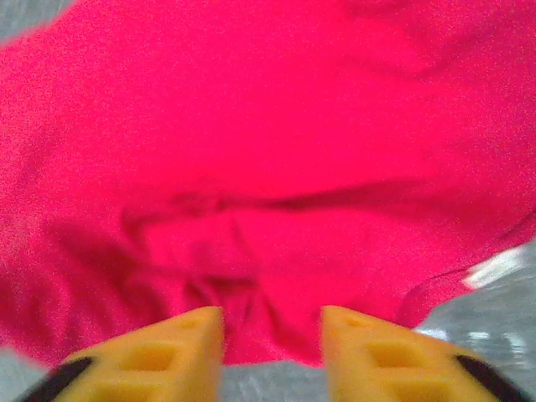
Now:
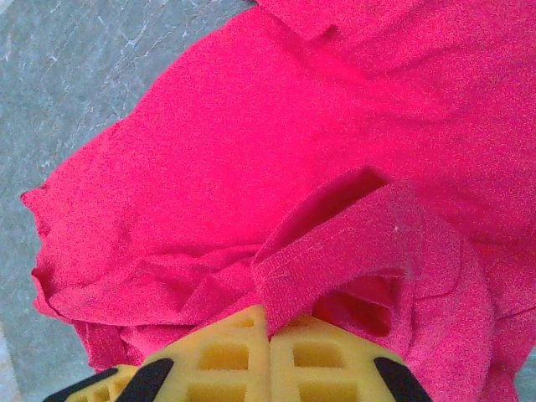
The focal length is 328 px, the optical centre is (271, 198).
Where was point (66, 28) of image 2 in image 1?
out of view
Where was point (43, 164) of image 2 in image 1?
out of view
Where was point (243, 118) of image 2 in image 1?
[205, 36]
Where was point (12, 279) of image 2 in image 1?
out of view
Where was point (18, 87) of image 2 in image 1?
out of view
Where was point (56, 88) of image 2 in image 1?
out of view
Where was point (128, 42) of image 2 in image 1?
out of view
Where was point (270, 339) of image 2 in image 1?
on the gripper
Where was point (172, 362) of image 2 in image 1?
on the gripper
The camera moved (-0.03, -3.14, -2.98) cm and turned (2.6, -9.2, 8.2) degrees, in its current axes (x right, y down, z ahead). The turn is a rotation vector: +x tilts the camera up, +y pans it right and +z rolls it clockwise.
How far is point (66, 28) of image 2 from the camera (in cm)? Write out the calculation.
Match in image 1: out of view, so can't triangulate
Depth by eye ~ 38.4 cm
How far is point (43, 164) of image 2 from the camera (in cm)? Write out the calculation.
Match in image 1: out of view, so can't triangulate
Depth by eye ~ 45.1 cm
